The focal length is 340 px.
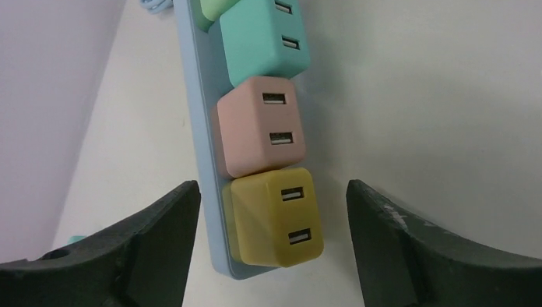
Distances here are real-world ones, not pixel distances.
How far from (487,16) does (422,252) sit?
0.113 meters

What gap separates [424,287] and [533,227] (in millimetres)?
71

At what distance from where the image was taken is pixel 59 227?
689mm

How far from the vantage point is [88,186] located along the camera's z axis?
56.7cm

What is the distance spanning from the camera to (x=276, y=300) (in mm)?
201

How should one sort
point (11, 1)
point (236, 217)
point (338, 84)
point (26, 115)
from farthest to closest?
point (26, 115), point (11, 1), point (338, 84), point (236, 217)

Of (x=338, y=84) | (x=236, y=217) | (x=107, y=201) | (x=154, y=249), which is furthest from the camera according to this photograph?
(x=107, y=201)

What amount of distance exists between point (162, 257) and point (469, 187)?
0.379 feet

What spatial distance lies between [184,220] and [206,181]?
4.8 centimetres

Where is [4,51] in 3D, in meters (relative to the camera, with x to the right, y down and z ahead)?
(-0.444, -0.170, 0.560)

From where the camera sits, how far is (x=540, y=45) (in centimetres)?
11.9

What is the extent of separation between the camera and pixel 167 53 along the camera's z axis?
1.288ft

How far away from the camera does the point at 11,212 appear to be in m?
0.692

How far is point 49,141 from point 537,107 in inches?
29.85

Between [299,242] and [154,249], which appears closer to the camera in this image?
[154,249]

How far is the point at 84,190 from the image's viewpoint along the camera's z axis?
0.581 metres

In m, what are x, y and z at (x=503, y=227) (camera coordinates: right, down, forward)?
(0.085, 0.027, 0.120)

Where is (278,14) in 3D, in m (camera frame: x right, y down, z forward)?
(0.003, -0.064, 0.152)

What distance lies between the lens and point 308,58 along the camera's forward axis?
0.158m

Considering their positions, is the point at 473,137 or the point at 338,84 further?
the point at 338,84

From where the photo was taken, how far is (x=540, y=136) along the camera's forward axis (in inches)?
4.54

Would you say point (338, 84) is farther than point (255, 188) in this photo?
Yes

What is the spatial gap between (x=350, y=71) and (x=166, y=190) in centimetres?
22.6
